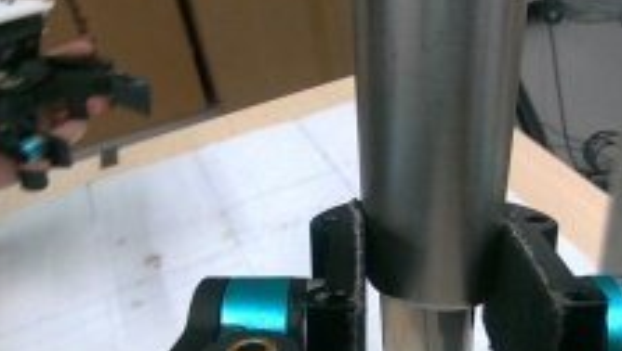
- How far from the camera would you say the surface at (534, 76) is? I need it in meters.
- I'd estimate 2.161 meters.
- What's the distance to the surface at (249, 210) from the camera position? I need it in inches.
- Maybe 24.5 inches.
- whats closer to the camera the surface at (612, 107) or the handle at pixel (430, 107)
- Closer: the handle at pixel (430, 107)
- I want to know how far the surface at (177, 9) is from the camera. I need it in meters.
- Its depth is about 2.063 meters.
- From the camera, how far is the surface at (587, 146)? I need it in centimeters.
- Roughly 176.1 centimeters from the viewpoint.
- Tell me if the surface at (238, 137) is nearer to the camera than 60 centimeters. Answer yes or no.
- No
